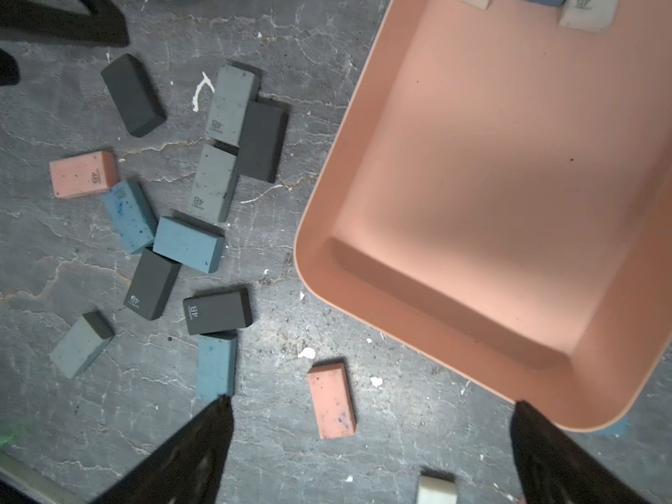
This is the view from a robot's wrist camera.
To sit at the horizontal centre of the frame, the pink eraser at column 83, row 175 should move right.
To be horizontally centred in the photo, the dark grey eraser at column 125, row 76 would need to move right.
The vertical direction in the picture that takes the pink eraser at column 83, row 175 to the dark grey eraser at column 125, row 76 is up.
